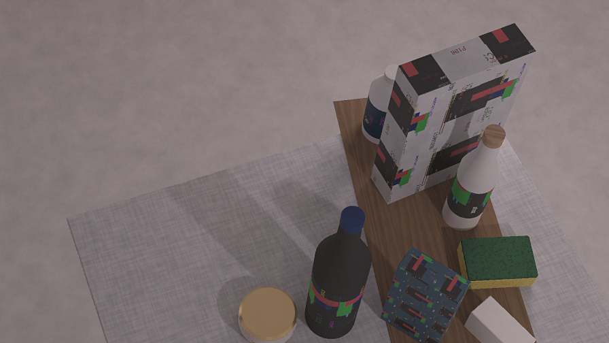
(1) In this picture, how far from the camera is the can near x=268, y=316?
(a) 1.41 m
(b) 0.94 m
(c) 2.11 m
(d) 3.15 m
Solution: (a)
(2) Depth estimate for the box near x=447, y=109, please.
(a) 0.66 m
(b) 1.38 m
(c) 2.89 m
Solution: (b)
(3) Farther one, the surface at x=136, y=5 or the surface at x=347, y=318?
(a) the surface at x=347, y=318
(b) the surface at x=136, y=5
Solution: (b)
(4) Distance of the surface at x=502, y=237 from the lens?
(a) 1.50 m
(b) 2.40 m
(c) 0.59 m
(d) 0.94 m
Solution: (a)
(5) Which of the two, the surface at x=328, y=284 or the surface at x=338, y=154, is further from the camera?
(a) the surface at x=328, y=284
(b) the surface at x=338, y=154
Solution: (b)
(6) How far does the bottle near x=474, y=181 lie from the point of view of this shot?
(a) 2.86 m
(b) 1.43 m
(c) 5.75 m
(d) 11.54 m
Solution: (b)
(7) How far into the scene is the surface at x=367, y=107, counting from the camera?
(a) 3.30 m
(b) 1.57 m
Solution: (b)
